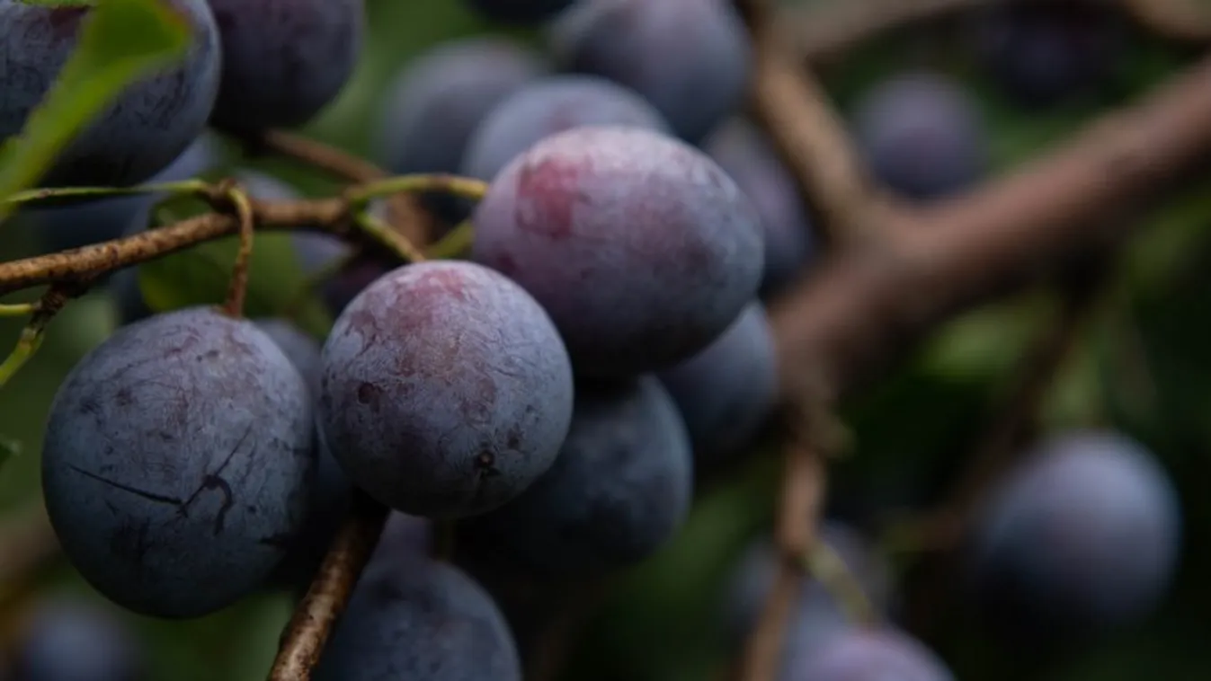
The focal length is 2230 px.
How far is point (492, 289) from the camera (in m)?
0.23
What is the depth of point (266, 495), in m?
0.22
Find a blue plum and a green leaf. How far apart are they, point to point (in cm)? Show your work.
Blue plum: at (178, 462), depth ≈ 21.9 cm
Green leaf: at (215, 281), depth ≈ 24.6 cm
Gap across the image ≈ 1.9 cm
Depth gap = 24.6 - 21.9 = 2.7 cm
Distance = √(gap across the image² + depth gap²) = √(1.9² + 2.7²) = 3.3 cm
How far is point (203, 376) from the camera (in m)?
0.22
